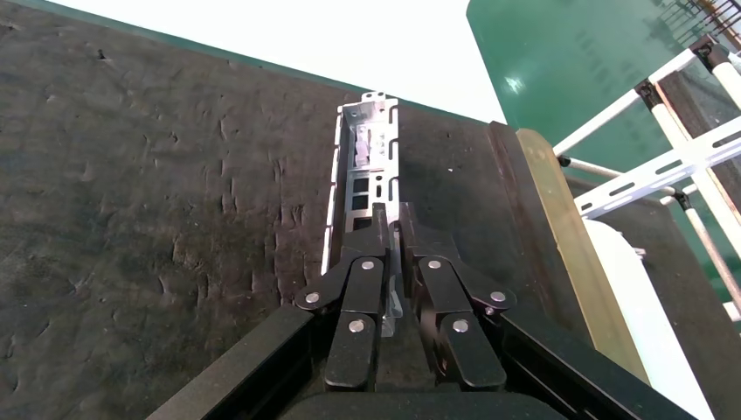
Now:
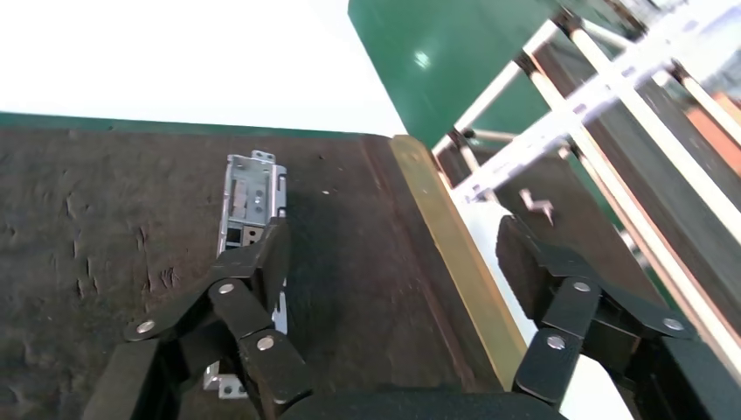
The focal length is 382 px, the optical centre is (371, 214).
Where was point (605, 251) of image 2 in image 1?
[702, 317]
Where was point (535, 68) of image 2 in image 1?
[659, 100]
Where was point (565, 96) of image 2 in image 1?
[693, 134]
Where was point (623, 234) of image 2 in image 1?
[728, 305]
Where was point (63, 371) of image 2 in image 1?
[201, 276]
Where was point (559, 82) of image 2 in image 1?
[688, 118]
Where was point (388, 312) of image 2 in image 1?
hidden
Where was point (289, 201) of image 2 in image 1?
[415, 170]
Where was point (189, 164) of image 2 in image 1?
[327, 113]
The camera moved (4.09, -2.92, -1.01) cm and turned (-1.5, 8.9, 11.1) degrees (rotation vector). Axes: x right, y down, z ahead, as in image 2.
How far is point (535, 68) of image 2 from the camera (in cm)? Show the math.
In image 1: (659, 100)
Lens distortion: small
With the camera's turn undone = (659, 100) rotated by (1.5, -8.9, -11.1) degrees = (553, 56)
Parallax in x = 553 - 535 = 18 px
Pixels from centre = 553 - 371 = 182 px
Depth = (focal length · move right - pixels from centre · move ahead) / parallax = (382 · 4.09 - 182 · (-1.01)) / 18 = (1562.38 - (-183.82)) / 18 = 1746.2 / 18 = 97.0 cm
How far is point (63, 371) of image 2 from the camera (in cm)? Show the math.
In image 1: (201, 276)
Lens distortion: small
With the camera's turn undone = (201, 276) rotated by (1.5, -8.9, -11.1) degrees = (142, 311)
Parallax in x = 142 - 63 = 79 px
Pixels from centre = 142 - 371 = -229 px
Depth = (focal length · move right - pixels from centre · move ahead) / parallax = (382 · 4.09 - (-229) · (-1.01)) / 79 = (1562.38 - 231.29) / 79 = 1331.09 / 79 = 16.8 cm
